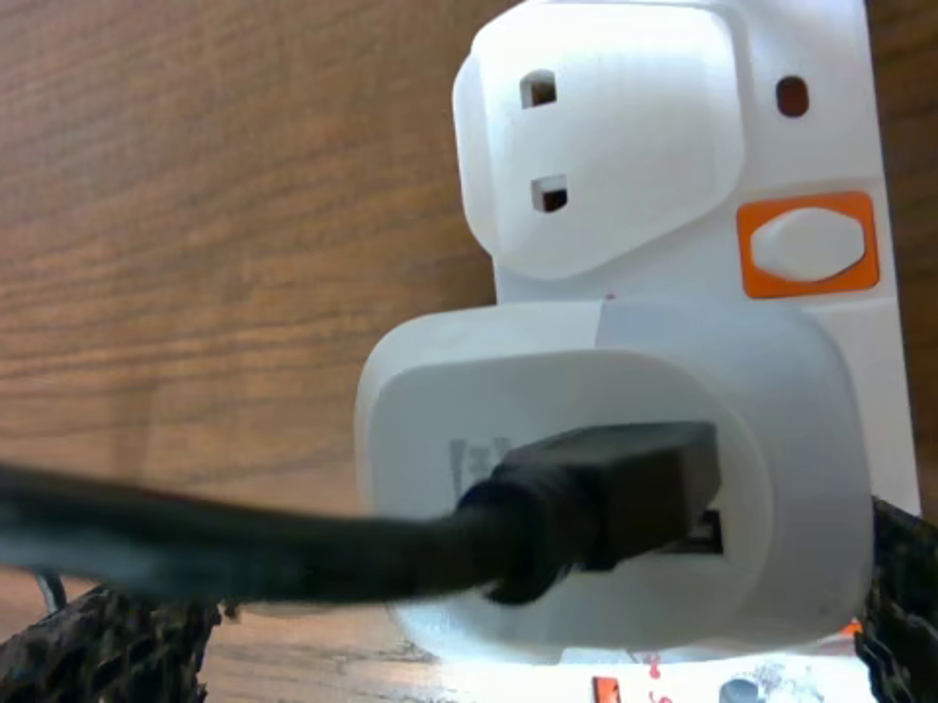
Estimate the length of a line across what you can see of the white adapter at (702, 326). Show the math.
Physical size ≈ 8.0 cm
Endpoints: (389, 334), (897, 322)
Size in pixels = sqrt((897 - 389)^2 + (334 - 322)^2) = 508 px
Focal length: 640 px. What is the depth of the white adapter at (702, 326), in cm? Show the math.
Distance from the camera = focal length * physical size / size in pixels = 640 * 8.0 / 508 = 10.1 cm
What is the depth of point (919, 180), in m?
0.116
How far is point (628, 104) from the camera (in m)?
0.104
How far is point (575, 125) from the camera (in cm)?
10.8
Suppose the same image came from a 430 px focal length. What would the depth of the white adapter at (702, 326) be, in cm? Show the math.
Distance from the camera = focal length * physical size / size in pixels = 430 * 8.0 / 508 = 6.8 cm
